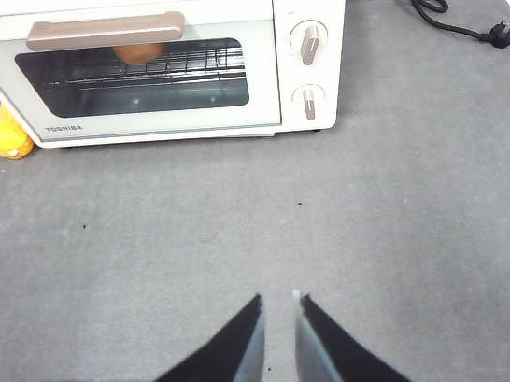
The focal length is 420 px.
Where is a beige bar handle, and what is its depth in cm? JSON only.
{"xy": [106, 31], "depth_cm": 36.3}
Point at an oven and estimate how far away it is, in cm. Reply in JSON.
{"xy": [157, 65], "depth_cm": 42.8}
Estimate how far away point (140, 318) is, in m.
0.428
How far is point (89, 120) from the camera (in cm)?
48.5
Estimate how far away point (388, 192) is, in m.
0.499
